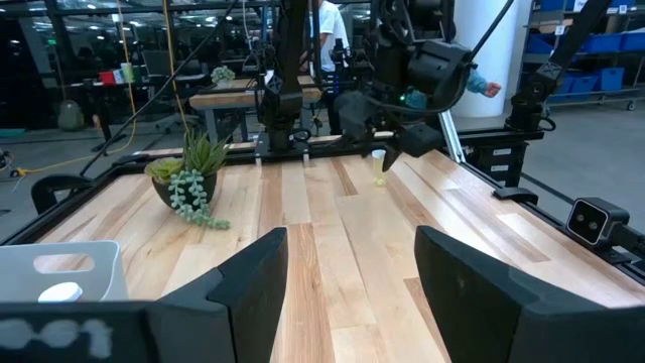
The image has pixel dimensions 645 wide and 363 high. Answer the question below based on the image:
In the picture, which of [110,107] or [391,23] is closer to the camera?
[391,23]

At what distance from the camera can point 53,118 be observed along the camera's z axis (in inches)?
156.40

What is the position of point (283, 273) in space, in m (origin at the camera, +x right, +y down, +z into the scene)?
(-0.012, 0.026, 0.098)

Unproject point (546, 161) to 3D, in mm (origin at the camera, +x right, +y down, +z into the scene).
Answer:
(2054, -216, 2999)

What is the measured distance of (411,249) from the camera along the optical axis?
414mm

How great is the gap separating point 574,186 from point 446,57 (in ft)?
9.06

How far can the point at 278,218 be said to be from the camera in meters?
0.51

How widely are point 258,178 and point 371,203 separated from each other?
250mm

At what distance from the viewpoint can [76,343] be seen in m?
0.04

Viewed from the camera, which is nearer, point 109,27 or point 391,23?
point 391,23

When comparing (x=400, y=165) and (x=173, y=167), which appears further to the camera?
(x=400, y=165)

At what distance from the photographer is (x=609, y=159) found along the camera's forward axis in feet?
9.63

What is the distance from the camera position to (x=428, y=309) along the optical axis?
32.0cm

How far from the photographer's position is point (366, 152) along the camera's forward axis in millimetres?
760

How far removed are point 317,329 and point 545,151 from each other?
3.69 meters

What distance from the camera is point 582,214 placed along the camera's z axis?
0.39 metres

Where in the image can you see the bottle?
[377,167]

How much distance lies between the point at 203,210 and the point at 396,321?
1.104 ft
